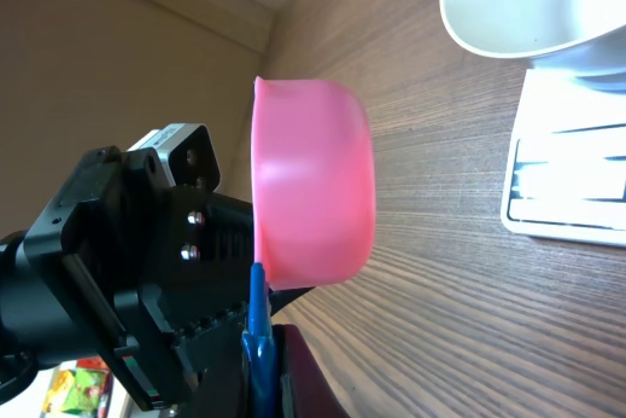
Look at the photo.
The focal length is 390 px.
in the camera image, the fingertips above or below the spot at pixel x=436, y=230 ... Below.
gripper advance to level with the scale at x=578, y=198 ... 0.124 m.
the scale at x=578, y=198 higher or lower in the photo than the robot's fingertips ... Higher.
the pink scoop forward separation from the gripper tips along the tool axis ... 0.033 m.
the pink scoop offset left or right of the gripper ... 0.013 m to the right.
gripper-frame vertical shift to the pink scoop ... 0.037 m up.
